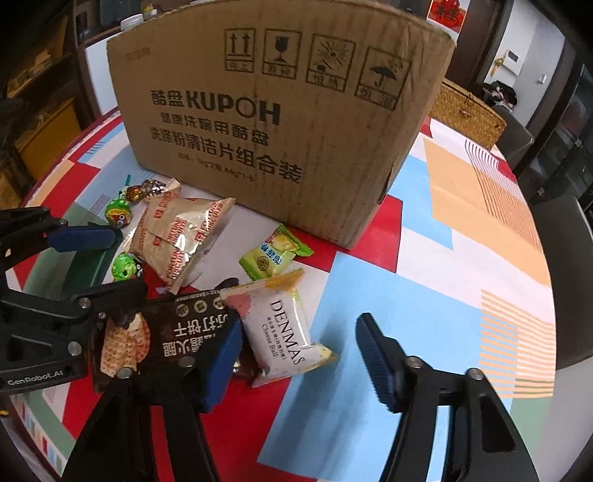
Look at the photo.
Seen from the camera, the yellow-green candy at (274, 252) lies at a depth of 147 mm.
The wicker basket at (467, 111) sits 312 mm from the camera.
A straight line from the wicker basket at (467, 111) to the yellow-green candy at (274, 252) would be 505 mm long.
The camera's distance to point (194, 167) comes out to 155 mm.
The range from the camera to point (453, 151) is 296 mm.
Point (337, 80) has a depth from the camera of 71 mm.
Taking depth into account, point (194, 167) and point (453, 151) are 388 mm apart.
Seen from the camera, point (218, 389) lies at a depth of 73 mm.
